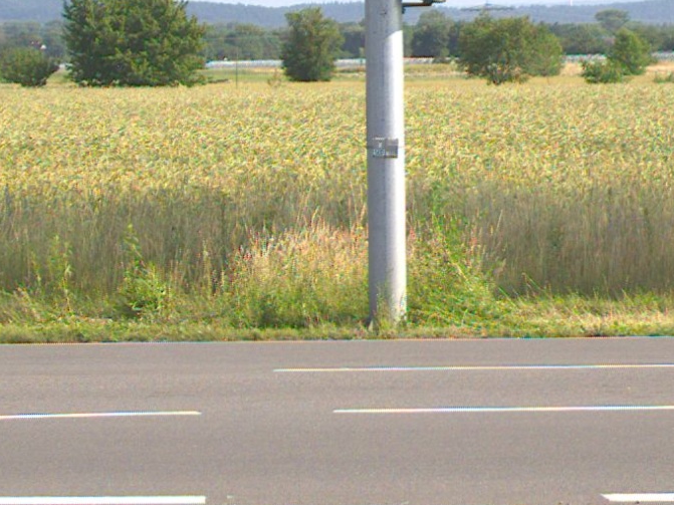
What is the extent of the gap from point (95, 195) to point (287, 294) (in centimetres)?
1203

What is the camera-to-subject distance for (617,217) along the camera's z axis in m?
37.4

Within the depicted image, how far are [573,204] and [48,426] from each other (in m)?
21.6

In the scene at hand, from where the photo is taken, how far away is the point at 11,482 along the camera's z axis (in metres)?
13.7

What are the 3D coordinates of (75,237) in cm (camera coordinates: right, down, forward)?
(-268, -15, 3523)

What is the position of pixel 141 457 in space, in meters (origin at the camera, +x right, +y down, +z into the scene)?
(-0.84, 0.87, 14.78)

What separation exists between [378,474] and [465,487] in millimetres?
667

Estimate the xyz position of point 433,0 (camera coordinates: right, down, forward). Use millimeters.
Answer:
(704, -1824, 24986)

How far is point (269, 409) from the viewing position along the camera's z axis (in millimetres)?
17336

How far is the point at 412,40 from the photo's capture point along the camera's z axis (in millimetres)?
24955

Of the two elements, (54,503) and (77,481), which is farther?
(77,481)

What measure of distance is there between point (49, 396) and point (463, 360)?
3669mm

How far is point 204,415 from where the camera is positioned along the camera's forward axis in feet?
55.5

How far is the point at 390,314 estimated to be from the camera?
82.6ft

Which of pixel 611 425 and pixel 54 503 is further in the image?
pixel 611 425

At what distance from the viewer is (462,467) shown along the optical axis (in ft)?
46.7

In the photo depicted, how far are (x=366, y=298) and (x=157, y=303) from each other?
3.38 metres

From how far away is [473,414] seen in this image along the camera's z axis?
17.0m

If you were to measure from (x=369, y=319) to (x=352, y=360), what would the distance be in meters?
3.98

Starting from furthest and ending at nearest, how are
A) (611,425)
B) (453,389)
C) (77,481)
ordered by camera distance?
1. (453,389)
2. (611,425)
3. (77,481)

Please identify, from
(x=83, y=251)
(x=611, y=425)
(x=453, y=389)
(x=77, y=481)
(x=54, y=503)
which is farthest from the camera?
(x=83, y=251)

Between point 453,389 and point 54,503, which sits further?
point 453,389

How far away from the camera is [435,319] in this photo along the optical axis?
2498cm
